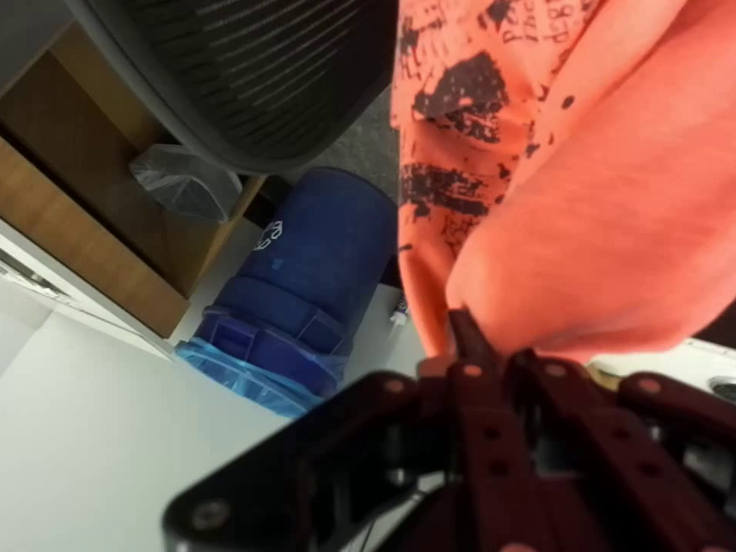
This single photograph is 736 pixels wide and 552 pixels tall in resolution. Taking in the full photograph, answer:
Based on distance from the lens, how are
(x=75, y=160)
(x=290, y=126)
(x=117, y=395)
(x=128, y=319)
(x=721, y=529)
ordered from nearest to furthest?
(x=721, y=529)
(x=290, y=126)
(x=128, y=319)
(x=75, y=160)
(x=117, y=395)

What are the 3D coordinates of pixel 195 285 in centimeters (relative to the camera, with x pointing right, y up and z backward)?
(-65.2, -3.6, -213.6)

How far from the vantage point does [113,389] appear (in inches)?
87.81

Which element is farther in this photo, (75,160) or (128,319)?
(75,160)

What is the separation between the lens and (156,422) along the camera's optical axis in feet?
7.356

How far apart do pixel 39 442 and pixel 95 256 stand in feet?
3.067

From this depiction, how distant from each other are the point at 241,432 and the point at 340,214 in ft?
3.230

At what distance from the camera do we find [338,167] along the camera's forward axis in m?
2.364

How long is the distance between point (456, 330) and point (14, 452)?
96.23 inches

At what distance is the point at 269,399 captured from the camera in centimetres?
206.3

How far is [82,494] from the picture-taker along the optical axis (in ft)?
6.974

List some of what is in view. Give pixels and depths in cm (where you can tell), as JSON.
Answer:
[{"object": "cloth", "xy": [615, 231]}, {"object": "blue bin", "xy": [317, 267], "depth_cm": 211.5}]

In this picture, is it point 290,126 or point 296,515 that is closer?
point 296,515

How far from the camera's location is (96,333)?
226.7 centimetres

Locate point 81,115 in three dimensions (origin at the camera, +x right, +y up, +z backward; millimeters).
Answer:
(-1061, 596, -2095)

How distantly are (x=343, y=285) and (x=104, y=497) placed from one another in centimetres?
121.3

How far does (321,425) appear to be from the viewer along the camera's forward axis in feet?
0.348

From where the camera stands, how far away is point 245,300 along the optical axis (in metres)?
2.043
